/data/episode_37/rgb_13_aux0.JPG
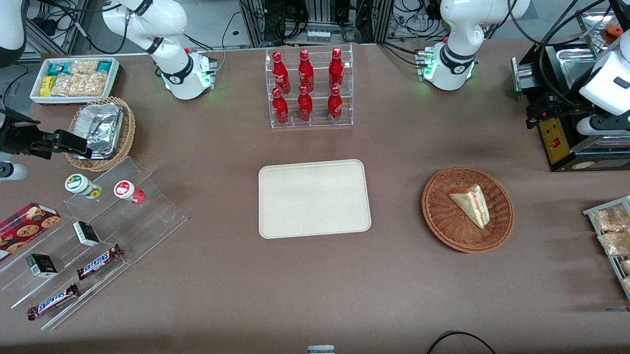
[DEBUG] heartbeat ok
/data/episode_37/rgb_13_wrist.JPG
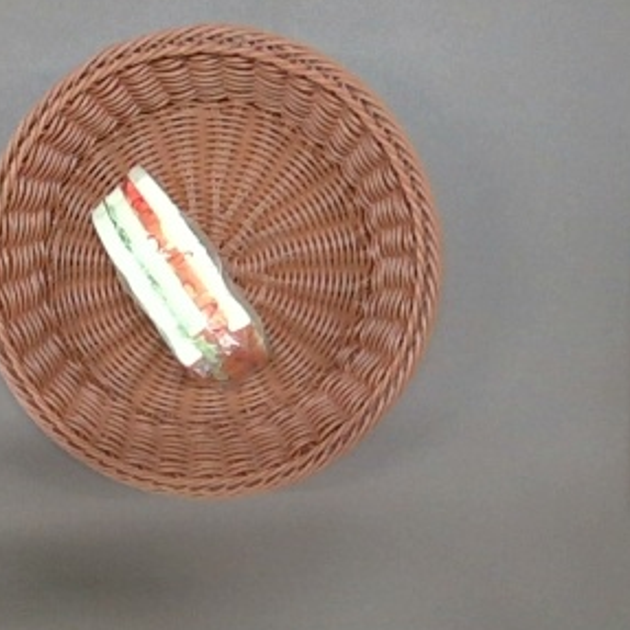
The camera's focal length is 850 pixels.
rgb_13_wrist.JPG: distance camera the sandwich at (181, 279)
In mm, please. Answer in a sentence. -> That's 491 millimeters.
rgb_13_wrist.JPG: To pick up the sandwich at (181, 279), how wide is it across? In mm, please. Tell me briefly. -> Around 50 millimeters across.
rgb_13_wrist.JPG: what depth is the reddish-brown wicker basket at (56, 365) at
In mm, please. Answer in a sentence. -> The depth is 582 millimeters.
